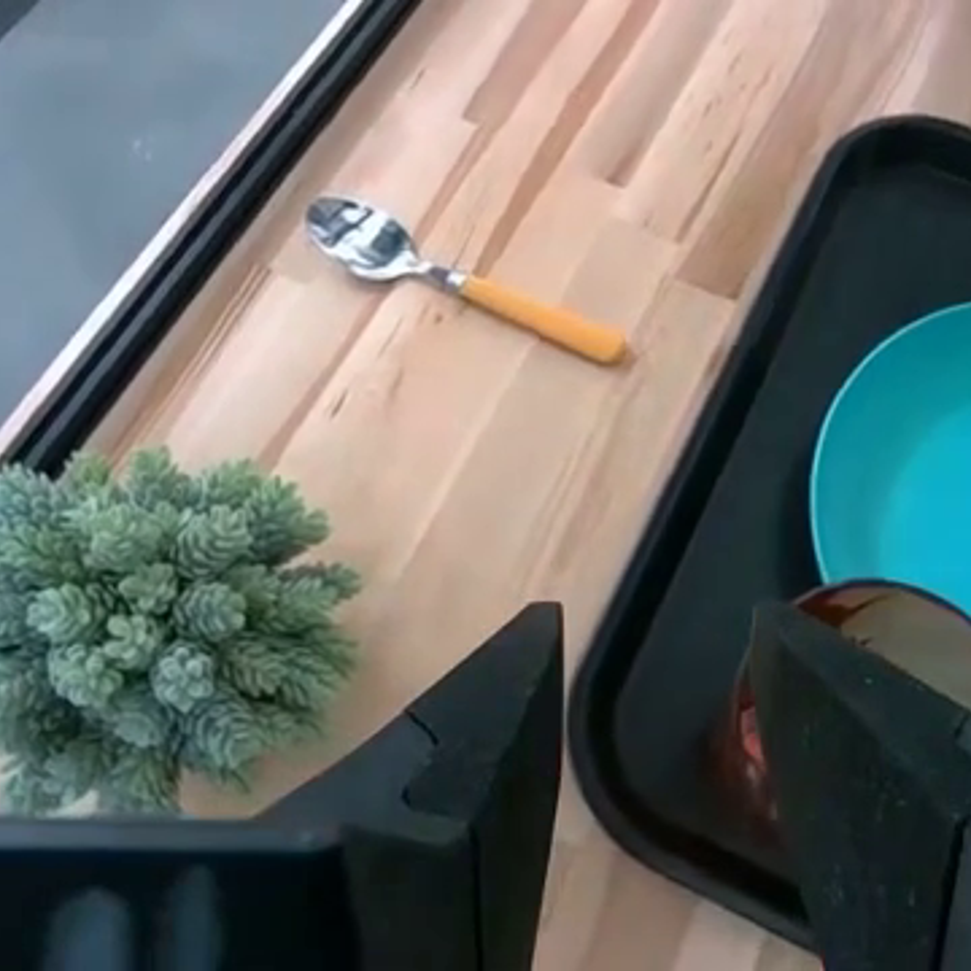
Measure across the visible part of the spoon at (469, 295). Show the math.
Actual span ≈ 18.5 cm
Edges: (309, 213), (602, 363)
Apparent span = √((602 − 309)² + (363 − 213)²) = 329 px
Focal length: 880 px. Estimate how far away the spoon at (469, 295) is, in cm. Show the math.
Depth = focal length × actual span / apparent span = 880 × 18.5 / 329 = 49.5 cm
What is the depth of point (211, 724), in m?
0.29
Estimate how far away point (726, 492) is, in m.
0.46
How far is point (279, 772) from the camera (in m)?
0.40
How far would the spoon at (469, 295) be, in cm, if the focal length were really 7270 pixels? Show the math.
Depth = focal length × actual span / apparent span = 7270 × 18.5 / 329 = 408.8 cm
